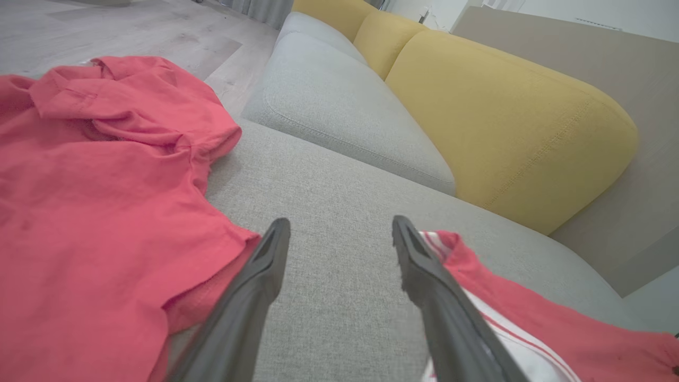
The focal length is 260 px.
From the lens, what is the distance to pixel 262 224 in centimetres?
21.5

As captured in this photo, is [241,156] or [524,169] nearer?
[241,156]

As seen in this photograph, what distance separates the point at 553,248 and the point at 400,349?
526 mm

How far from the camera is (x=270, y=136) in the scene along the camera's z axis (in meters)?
0.35

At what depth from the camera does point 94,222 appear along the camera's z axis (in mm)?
152

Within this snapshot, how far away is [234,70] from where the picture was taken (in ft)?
4.91

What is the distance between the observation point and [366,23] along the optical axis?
2190 mm

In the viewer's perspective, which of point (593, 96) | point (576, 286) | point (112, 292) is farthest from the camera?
point (593, 96)

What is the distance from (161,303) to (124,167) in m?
0.11

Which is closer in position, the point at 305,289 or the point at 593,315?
the point at 305,289

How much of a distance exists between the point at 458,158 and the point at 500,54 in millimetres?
393

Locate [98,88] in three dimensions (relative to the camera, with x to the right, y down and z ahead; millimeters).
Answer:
(-181, -85, 185)

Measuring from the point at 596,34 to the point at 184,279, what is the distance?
1302mm

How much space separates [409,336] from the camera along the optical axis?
19.7 centimetres

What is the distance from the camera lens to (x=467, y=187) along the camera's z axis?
72.4 centimetres

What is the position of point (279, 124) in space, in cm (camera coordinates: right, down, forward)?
(-12.1, -15.6, 51.9)

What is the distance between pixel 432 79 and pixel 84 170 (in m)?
1.15

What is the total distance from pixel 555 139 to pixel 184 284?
0.73m

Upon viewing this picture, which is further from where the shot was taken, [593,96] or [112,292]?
[593,96]

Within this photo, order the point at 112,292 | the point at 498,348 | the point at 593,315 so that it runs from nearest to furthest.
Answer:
the point at 498,348
the point at 112,292
the point at 593,315

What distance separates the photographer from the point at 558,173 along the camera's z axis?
1.970 feet

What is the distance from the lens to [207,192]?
0.22 meters

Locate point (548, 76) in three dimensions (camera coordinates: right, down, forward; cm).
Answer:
(53.0, -32.0, 63.4)
